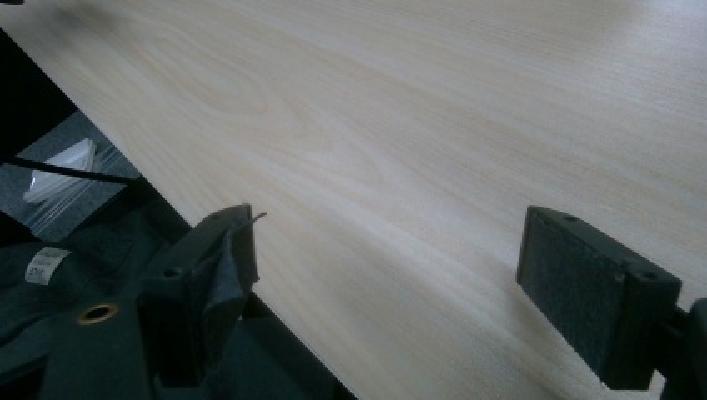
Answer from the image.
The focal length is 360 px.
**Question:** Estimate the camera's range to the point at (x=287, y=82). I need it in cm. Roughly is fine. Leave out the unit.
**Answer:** 19

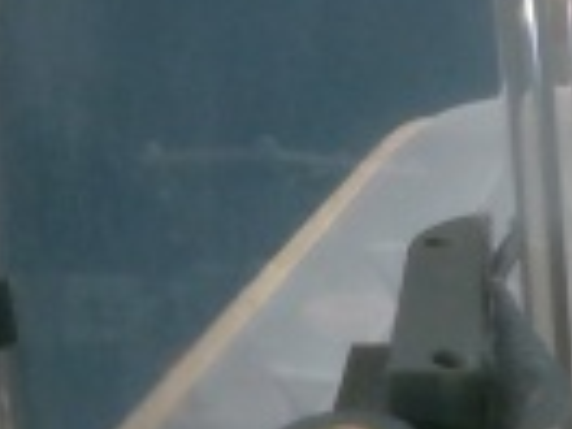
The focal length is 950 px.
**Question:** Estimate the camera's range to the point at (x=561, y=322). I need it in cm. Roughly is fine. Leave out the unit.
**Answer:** 8

